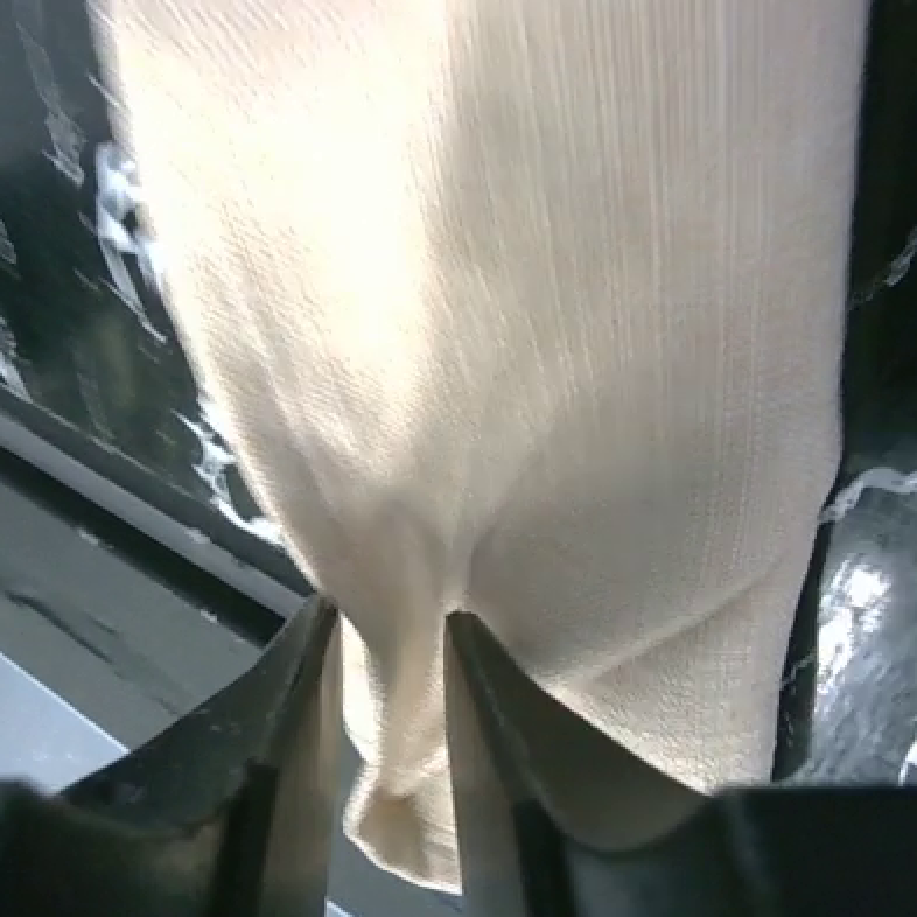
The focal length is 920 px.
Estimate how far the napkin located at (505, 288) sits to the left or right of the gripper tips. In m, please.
0.016 m right
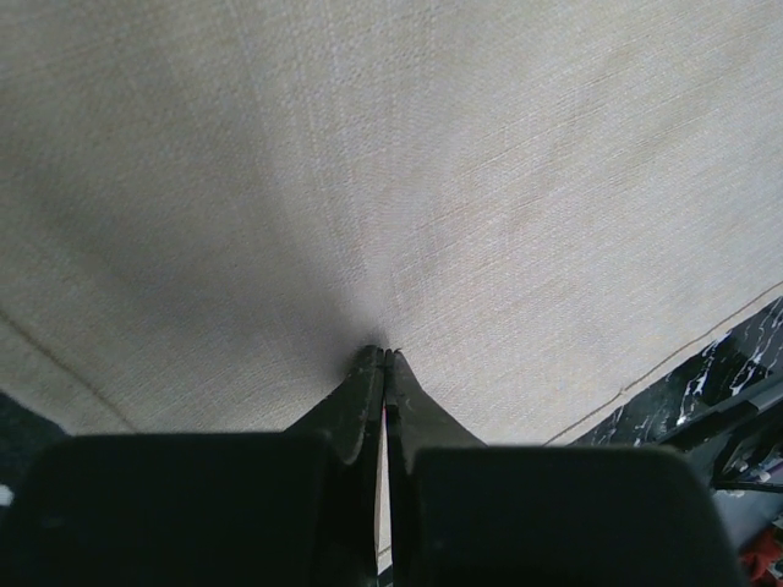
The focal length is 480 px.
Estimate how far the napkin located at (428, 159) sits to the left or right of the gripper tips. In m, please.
0.011 m right
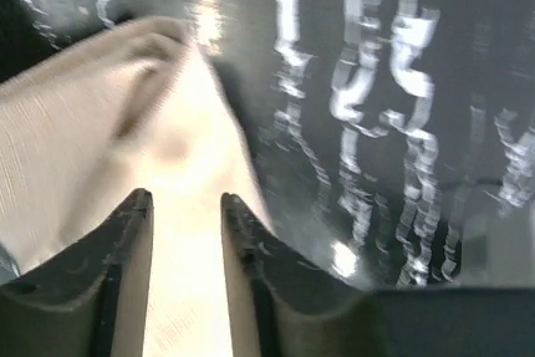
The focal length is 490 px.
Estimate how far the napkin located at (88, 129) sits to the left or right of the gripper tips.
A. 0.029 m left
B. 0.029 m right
A
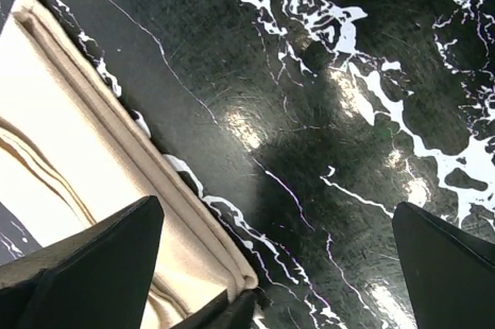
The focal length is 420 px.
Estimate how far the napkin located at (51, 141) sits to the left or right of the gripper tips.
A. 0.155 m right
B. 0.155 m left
B
